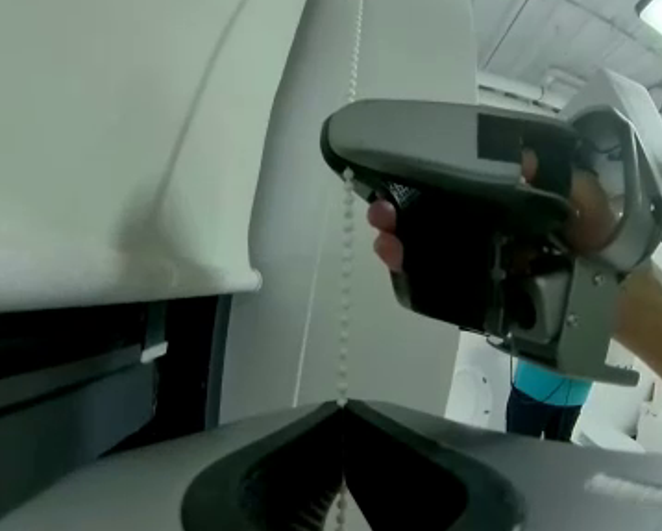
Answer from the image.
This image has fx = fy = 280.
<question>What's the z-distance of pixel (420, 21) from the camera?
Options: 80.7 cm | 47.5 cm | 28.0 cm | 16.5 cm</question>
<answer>28.0 cm</answer>
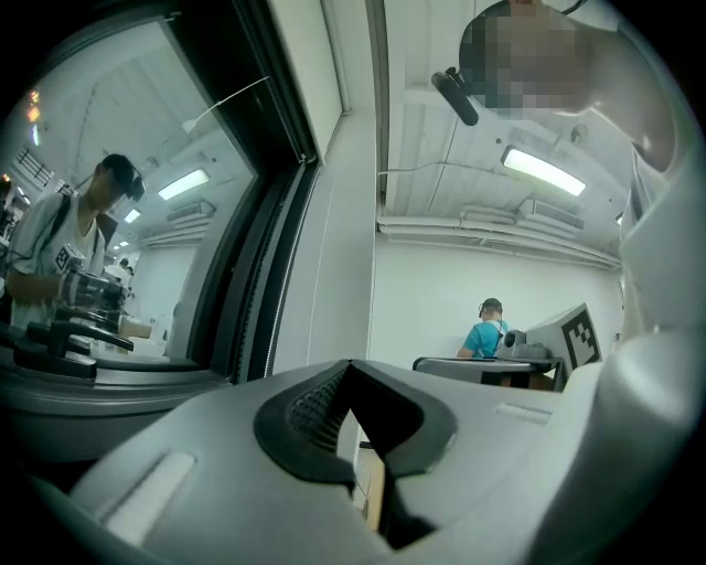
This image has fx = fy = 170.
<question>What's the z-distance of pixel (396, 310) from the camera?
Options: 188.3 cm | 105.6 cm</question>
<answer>188.3 cm</answer>
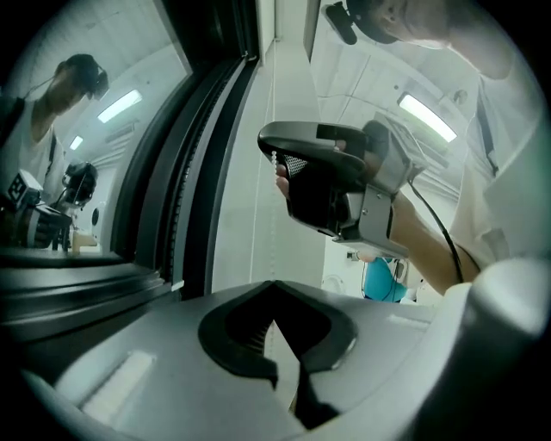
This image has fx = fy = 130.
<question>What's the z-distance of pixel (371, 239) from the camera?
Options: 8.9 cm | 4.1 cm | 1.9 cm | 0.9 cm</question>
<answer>8.9 cm</answer>
